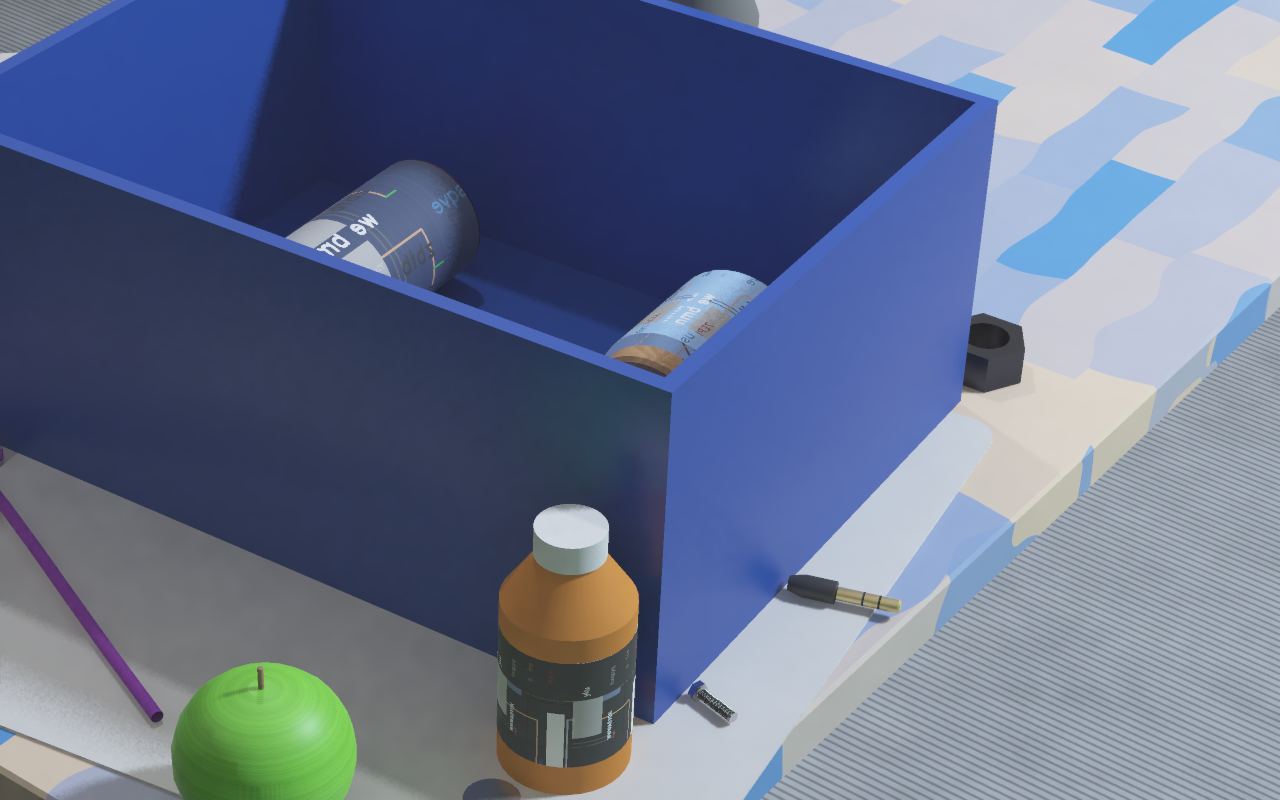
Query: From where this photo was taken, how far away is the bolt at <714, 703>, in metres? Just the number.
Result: 1.2
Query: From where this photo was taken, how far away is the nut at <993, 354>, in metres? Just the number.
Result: 1.4
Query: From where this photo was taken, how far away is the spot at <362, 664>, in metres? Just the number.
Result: 1.2
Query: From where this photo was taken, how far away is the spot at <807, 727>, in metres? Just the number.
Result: 1.2
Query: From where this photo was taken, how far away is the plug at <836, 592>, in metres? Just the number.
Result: 1.3
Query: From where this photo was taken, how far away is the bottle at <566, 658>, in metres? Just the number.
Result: 1.1
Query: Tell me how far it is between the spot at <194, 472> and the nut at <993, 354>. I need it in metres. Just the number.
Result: 0.4
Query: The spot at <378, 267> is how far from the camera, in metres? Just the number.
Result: 1.4
